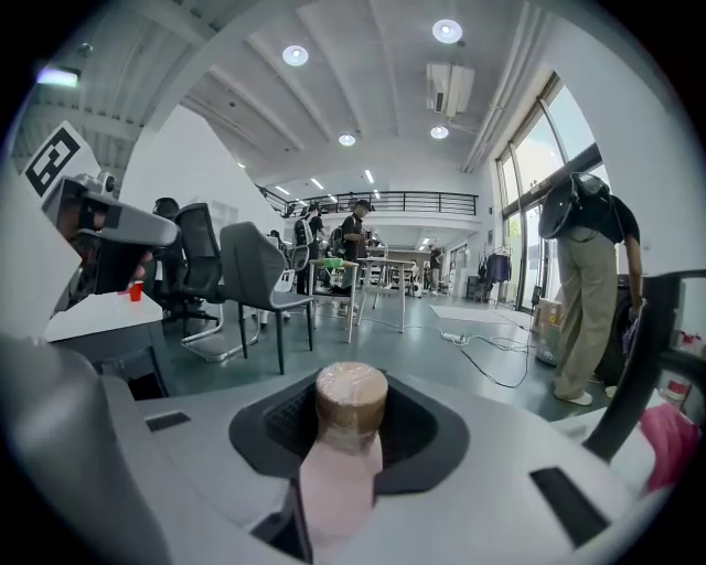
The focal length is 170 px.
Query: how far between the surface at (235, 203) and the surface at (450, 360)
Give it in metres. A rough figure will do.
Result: 4.6 m
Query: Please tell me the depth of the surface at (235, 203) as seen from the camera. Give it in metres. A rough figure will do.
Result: 3.0 m
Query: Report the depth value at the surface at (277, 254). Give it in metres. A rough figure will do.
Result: 0.7 m
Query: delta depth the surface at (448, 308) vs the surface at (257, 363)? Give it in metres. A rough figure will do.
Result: 2.3 m
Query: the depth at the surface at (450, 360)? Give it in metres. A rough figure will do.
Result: 1.2 m
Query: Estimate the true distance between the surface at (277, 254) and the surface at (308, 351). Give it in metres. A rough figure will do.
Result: 0.8 m
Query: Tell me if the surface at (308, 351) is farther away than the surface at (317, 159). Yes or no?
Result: no
